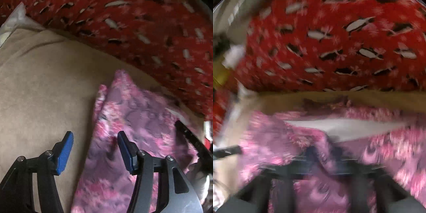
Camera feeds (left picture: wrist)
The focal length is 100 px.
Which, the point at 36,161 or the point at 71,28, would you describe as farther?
the point at 71,28

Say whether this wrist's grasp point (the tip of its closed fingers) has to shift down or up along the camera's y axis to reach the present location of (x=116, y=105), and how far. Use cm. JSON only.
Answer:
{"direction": "up", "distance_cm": 3.8}

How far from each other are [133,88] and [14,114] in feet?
0.662

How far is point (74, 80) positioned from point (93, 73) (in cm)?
3.8

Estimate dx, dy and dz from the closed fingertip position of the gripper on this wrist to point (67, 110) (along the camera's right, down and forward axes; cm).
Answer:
(-4.5, -3.1, 1.0)

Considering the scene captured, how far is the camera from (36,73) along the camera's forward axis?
14.2 centimetres

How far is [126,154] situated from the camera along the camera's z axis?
8.5 cm

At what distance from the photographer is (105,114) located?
0.416 ft

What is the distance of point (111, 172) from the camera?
0.340 feet

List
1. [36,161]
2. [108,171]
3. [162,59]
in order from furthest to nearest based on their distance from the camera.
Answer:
[162,59] > [108,171] > [36,161]

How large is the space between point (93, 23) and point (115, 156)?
0.856ft

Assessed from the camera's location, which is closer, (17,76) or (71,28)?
(17,76)

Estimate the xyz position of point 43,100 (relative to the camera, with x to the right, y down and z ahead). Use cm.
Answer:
(-9.5, -0.9, 13.2)

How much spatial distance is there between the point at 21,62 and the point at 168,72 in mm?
371

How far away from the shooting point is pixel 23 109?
0.117 meters

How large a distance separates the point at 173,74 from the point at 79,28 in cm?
28.5

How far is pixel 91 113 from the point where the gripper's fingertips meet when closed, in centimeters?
3.4

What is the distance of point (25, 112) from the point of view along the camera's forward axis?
11.7 cm

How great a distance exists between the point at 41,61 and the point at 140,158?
0.216 m

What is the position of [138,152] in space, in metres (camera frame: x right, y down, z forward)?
(0.029, 0.040, 0.079)

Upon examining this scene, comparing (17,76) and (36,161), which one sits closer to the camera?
(36,161)

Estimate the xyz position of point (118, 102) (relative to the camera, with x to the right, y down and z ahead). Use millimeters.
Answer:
(17, -5, 141)

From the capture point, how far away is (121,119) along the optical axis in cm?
13.6

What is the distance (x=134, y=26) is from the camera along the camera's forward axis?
16.0 centimetres

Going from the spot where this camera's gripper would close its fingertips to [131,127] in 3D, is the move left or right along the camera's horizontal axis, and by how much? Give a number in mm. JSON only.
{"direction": "right", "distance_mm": 47}

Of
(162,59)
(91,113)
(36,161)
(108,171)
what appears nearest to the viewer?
(36,161)

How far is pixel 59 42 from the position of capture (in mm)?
179
